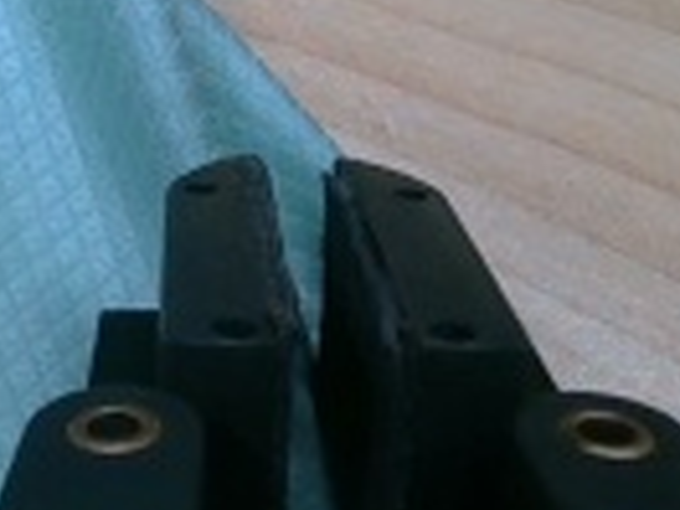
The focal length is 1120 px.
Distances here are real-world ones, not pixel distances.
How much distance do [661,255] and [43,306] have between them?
0.066 metres

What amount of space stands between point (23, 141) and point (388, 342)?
0.042 m

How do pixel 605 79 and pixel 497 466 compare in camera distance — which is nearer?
pixel 497 466

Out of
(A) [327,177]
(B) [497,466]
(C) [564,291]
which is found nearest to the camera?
(B) [497,466]

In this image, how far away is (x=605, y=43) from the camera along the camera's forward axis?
0.136 metres

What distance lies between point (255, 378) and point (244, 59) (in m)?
0.048

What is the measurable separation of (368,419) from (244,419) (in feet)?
0.035

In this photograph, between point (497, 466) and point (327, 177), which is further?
point (327, 177)

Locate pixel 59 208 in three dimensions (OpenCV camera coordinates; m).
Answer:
(-0.025, -0.004, 0.098)

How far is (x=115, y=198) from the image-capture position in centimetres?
10.0

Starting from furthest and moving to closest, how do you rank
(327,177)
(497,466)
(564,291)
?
(564,291)
(327,177)
(497,466)

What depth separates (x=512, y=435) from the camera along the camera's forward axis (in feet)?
0.243

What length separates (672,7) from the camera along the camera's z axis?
0.140 metres

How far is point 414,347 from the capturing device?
75mm

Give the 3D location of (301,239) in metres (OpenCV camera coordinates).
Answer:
(-0.004, -0.001, 0.100)

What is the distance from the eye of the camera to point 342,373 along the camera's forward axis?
8.7cm

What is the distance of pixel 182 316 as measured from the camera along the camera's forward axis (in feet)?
0.248

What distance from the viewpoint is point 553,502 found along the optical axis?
67 mm

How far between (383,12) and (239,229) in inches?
2.26

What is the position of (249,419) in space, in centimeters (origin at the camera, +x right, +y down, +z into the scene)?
(-0.6, 1.1, 7.4)

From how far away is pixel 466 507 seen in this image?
0.254 ft

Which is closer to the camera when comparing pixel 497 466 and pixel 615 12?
pixel 497 466
